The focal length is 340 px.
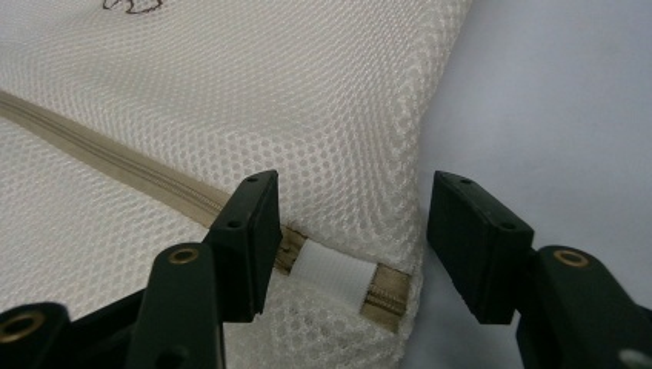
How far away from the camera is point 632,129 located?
0.113 m

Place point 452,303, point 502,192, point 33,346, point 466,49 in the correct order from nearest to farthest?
1. point 33,346
2. point 452,303
3. point 502,192
4. point 466,49

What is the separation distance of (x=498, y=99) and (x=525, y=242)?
7.7cm

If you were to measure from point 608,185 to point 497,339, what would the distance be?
6.5 cm

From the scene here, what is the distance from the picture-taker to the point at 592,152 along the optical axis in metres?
0.112

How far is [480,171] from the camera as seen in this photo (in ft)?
0.381

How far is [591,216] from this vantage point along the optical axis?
104mm

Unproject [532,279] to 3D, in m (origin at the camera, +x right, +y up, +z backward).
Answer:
(0.041, -0.019, -0.066)

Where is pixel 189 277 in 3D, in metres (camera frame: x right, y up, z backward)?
(-0.025, -0.017, -0.062)

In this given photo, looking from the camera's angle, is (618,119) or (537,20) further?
(537,20)

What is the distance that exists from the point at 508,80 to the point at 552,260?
3.49 inches

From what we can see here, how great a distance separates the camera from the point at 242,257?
71mm

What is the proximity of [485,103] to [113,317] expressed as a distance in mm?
132

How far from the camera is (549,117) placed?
120 millimetres

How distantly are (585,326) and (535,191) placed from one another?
68 mm

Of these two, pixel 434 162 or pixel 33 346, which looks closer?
pixel 33 346

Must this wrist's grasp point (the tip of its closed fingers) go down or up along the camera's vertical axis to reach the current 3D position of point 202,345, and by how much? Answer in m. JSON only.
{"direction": "down", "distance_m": 0.017}

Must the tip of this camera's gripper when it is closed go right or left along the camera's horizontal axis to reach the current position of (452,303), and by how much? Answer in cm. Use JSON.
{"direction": "right", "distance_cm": 2.6}

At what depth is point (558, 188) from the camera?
0.109m

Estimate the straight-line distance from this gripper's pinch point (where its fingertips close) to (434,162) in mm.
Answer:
35

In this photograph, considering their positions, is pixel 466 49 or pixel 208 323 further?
pixel 466 49

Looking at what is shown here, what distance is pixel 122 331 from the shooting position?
0.064m

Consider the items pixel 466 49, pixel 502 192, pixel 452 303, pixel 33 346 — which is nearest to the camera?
pixel 33 346

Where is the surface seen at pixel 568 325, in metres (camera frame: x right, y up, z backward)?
(0.039, -0.023, -0.053)

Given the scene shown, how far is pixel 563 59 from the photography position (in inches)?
5.07

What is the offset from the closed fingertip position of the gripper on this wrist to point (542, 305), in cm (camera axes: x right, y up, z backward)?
(3.1, -1.6, 5.1)
